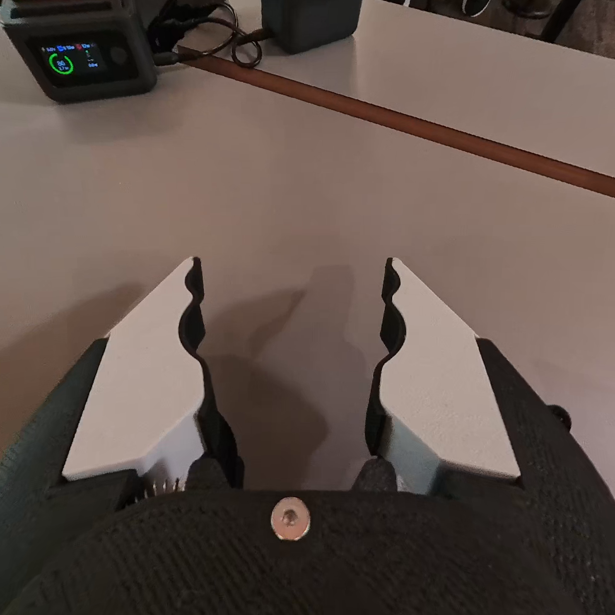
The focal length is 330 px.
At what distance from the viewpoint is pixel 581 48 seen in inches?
62.58

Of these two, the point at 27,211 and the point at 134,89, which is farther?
the point at 134,89

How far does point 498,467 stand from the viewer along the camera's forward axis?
64 mm

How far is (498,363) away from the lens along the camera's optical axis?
0.278 ft

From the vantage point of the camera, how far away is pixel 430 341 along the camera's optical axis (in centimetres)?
9.1

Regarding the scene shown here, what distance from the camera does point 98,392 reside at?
0.074m

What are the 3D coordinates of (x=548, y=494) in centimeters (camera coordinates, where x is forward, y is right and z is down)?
(6.0, 4.1, 3.1)

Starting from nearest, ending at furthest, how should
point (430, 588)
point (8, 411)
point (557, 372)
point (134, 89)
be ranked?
point (430, 588) < point (8, 411) < point (557, 372) < point (134, 89)

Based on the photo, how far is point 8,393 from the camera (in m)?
0.145

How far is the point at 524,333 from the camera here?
0.583ft

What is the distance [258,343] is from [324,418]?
46 millimetres

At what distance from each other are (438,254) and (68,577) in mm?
195

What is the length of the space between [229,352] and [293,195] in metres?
0.104

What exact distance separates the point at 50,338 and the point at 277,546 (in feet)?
0.527

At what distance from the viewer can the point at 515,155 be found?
0.761ft

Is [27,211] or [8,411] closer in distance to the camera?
[8,411]

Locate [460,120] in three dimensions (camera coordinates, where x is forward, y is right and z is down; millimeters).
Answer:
(243, 113, -139)

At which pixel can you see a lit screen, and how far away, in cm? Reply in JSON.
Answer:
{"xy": [77, 58], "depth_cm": 19.6}
